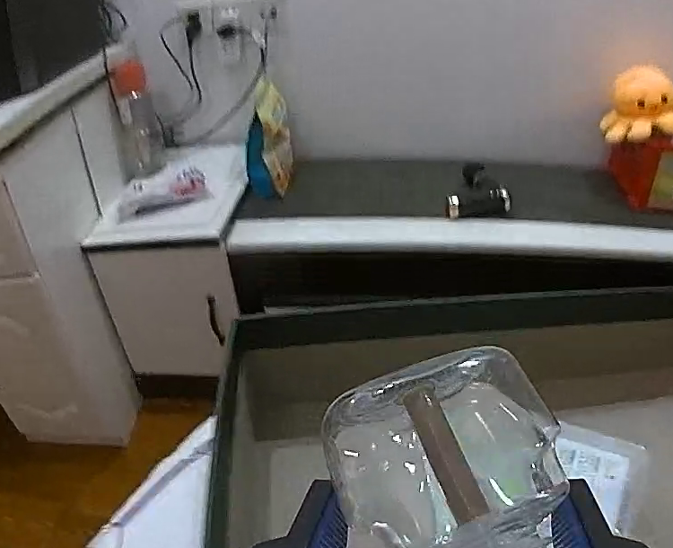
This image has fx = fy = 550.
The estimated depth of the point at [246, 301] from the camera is 107.4 cm.
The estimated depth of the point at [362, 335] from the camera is 24.0 cm.
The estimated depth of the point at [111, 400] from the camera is 111.4 cm.
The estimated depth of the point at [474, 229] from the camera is 97.6 cm.
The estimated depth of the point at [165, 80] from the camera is 119.1 cm.
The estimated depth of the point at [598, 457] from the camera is 18.3 cm.
